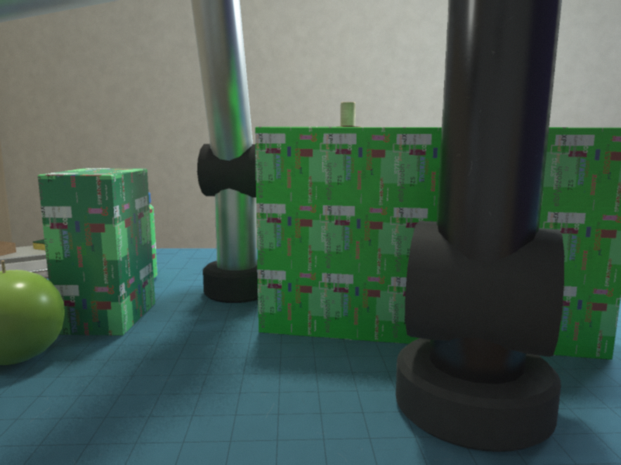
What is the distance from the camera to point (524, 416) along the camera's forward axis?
0.29 metres

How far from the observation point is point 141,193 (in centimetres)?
50.8

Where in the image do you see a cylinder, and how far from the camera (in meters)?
(348, 114), 0.589 meters

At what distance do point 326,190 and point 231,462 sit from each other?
0.24 metres

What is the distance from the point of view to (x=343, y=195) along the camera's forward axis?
0.43 meters

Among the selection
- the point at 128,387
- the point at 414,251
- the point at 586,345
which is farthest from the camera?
the point at 586,345

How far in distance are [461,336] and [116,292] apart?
314 mm

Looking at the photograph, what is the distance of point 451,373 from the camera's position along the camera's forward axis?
1.038 feet

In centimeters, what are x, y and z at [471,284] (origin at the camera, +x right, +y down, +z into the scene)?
(9.6, 3.1, 29.1)

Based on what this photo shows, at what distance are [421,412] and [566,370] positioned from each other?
0.539 ft

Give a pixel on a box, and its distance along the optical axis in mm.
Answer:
(98, 247), 447 mm

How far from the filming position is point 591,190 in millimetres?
395

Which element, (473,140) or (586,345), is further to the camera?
(586,345)

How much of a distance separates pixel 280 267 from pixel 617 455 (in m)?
0.29

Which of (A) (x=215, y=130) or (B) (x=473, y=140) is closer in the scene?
(B) (x=473, y=140)

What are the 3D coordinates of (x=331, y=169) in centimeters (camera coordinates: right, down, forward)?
(1.9, -5.6, 42.9)

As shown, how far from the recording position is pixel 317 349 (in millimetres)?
436

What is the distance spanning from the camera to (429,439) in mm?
308

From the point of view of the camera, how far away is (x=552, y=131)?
1.287ft
